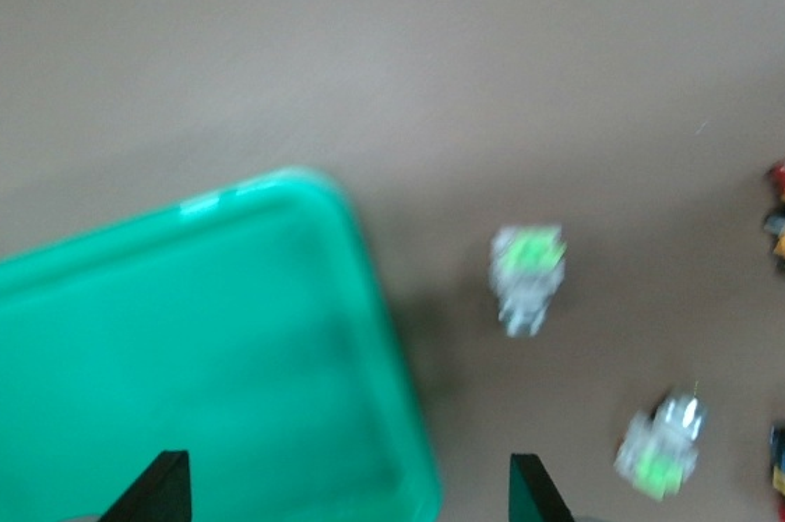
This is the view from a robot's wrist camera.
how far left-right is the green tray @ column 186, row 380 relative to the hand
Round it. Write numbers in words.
Left by thirteen centimetres

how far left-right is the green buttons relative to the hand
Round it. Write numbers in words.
Right by ten centimetres

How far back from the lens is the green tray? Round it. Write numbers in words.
Thirty-seven centimetres

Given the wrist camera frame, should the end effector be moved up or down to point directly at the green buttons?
Up

